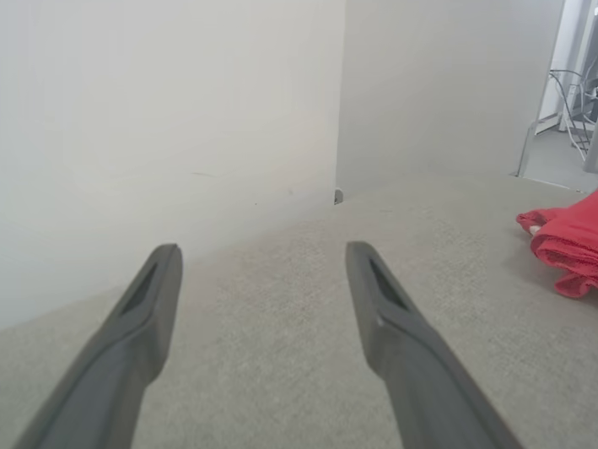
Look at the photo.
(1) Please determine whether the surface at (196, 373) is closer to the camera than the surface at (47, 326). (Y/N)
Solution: Y
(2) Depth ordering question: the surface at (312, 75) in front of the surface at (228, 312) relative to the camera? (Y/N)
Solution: N
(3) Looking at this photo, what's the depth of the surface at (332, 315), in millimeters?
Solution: approximately 268 millimetres
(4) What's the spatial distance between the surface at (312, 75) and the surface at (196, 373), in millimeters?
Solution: approximately 441 millimetres
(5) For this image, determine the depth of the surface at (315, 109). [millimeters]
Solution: approximately 583 millimetres
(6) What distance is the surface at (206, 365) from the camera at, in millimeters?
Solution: approximately 231 millimetres
